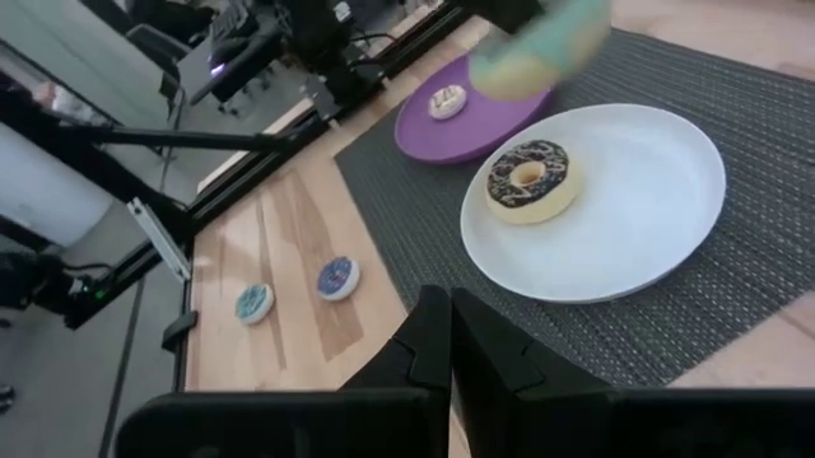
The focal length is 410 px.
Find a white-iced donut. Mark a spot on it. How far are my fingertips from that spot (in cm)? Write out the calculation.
Where the fingertips would meet: pixel (448, 302), depth ≈ 10.9 cm
White-iced donut: pixel (448, 101), depth ≈ 50.3 cm
Forward = object depth − fingertip depth = 50.3 − 10.9 = 39.4 cm
Right of the fingertips ≈ 3.9 cm
Down from the fingertips ≈ -17.9 cm
Total distance = √(forward² + right² + down²) = √(39.4² + 3.9² + (-17.9)²) = 43.5 cm
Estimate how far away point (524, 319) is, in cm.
31.3
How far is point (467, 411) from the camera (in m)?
0.085
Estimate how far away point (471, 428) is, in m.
0.081
